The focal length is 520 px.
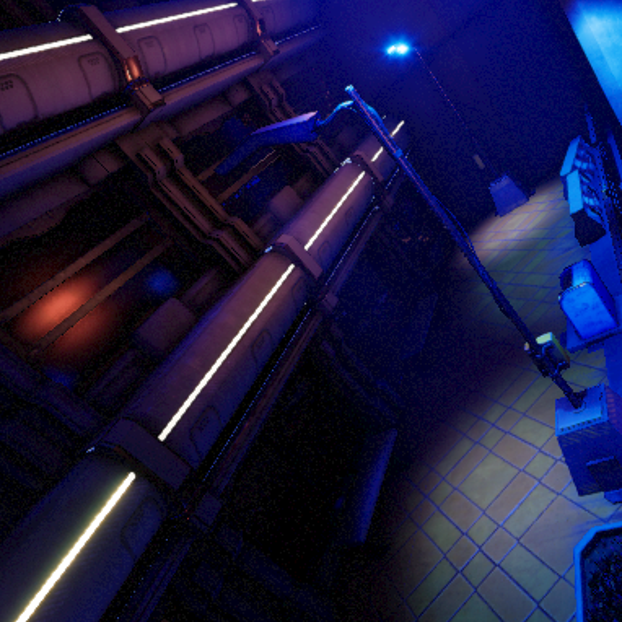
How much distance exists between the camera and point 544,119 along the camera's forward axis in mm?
16682

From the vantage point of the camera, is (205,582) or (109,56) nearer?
(205,582)

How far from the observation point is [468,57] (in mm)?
15952

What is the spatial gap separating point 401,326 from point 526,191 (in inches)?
261

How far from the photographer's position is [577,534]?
20.1 ft

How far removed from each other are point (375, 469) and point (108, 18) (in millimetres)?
8912

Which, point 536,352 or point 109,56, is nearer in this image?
point 536,352

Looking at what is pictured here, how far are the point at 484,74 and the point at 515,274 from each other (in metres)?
7.17

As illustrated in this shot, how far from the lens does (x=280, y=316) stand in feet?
30.1

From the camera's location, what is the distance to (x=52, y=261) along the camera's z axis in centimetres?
827

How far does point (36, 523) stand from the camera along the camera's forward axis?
5.62 m

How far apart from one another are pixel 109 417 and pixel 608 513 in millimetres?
6726

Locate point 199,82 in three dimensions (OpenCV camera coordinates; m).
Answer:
(-2.09, -4.47, 11.01)

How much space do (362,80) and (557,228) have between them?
8.32m

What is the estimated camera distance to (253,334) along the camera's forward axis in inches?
334

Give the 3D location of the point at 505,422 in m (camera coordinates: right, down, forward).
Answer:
(3.50, 2.00, 8.81)

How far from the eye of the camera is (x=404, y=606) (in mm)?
7312

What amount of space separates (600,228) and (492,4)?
8.86 meters

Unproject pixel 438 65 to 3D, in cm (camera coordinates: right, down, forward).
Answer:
(409, -760, 1633)

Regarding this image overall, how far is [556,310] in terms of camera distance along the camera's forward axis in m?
10.4

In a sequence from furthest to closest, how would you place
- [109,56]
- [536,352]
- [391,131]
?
[391,131]
[109,56]
[536,352]

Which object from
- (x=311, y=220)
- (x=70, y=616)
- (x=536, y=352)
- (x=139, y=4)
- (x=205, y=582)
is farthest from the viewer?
(x=139, y=4)

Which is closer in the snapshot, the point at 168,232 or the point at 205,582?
the point at 205,582
